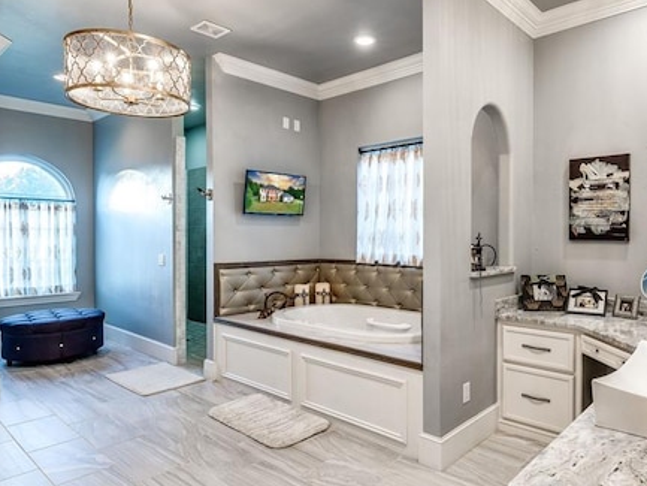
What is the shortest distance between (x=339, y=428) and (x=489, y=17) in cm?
295

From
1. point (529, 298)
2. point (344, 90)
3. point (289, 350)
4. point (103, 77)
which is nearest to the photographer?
point (103, 77)

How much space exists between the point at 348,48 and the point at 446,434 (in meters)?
3.18

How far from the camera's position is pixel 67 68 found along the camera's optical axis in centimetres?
273

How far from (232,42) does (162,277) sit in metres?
2.51

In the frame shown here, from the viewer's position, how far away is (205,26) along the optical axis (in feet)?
12.3

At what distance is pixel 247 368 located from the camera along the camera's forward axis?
13.6 ft

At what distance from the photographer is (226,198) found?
4.46 meters

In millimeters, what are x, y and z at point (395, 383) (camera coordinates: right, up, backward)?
(470, -896, -2911)

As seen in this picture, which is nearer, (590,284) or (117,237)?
(590,284)

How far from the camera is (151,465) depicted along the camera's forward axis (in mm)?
2908

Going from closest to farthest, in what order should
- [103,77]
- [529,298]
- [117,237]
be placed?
[103,77], [529,298], [117,237]

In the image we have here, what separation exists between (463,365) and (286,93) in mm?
3369

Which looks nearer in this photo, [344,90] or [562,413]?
[562,413]

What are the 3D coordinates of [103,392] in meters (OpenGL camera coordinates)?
(-1.85, -1.29, -4.26)

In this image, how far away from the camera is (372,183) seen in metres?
4.58

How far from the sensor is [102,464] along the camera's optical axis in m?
2.96

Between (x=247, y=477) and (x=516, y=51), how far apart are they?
329 cm

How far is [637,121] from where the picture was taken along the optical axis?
2.86 meters

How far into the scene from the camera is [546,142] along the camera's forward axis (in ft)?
10.9

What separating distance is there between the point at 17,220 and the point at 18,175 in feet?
1.88

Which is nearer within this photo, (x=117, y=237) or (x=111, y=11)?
(x=111, y=11)

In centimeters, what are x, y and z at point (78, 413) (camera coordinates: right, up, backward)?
(-183, -130, -380)
